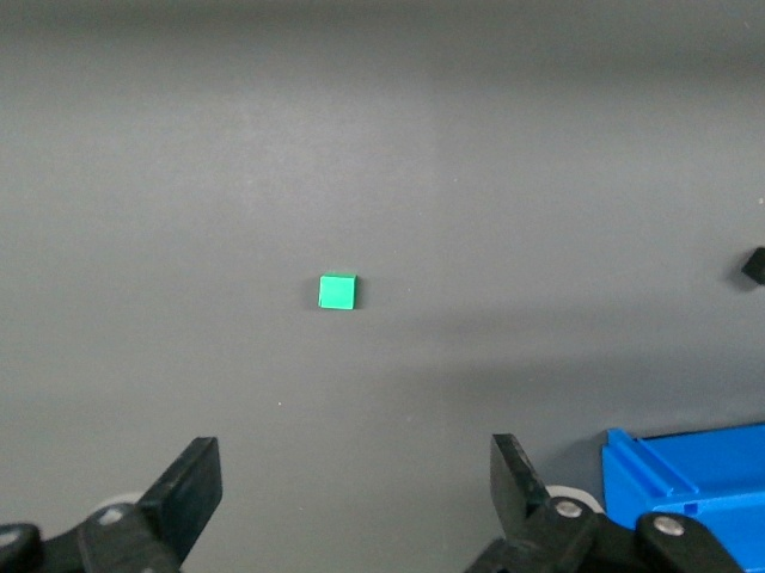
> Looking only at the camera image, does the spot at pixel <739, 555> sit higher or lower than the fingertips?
The spot at pixel <739, 555> is lower in the camera image.
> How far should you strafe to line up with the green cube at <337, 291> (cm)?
Looks like 4.6 centimeters left.
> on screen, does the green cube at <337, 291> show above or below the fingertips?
In the photo, the green cube at <337, 291> is above the fingertips.
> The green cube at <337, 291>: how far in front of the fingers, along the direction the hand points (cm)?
About 37.2 centimeters.
